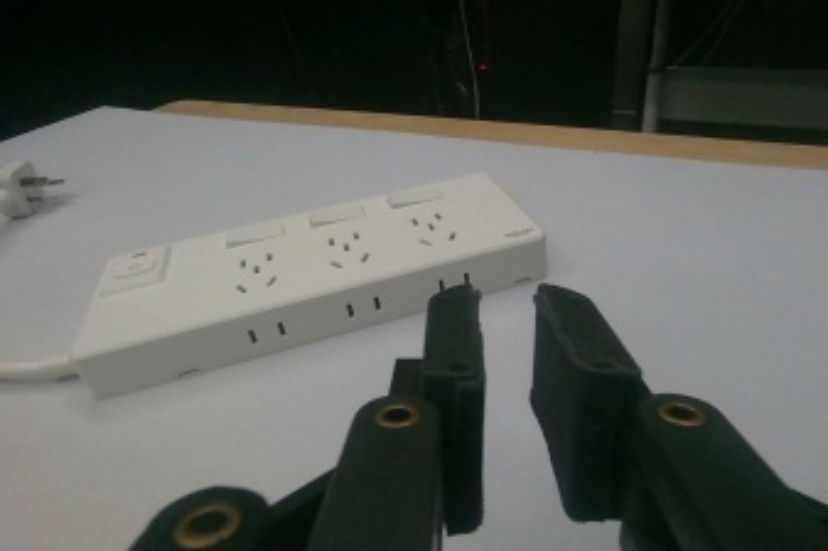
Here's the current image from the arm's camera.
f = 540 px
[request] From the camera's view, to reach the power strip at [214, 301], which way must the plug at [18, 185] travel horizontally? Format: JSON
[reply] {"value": "right"}
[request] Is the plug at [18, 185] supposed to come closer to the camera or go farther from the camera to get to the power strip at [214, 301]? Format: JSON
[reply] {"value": "closer"}
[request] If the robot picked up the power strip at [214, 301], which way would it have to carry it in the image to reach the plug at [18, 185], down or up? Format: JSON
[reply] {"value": "up"}
